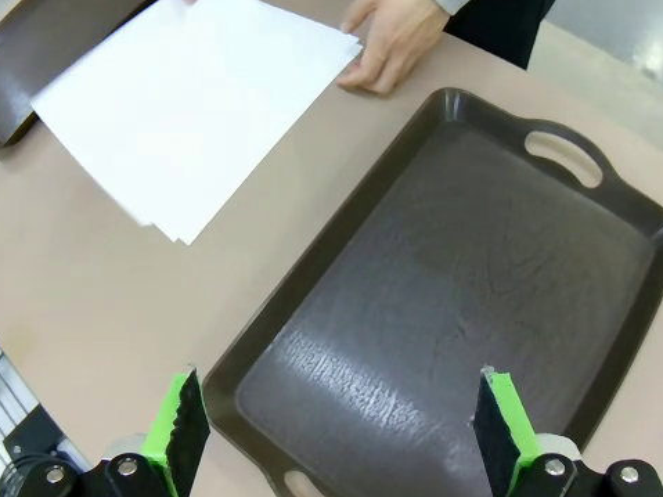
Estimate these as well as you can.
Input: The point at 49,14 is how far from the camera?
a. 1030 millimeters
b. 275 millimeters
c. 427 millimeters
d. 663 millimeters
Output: d.
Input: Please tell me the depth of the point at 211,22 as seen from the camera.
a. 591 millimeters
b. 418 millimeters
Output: a.
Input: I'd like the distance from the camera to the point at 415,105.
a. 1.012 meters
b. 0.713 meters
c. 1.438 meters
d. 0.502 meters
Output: d.
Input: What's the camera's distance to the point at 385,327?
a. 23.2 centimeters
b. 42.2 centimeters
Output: b.
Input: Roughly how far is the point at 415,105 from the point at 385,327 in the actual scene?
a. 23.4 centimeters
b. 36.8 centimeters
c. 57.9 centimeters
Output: a.
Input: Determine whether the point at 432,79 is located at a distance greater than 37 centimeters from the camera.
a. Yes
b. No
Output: a.
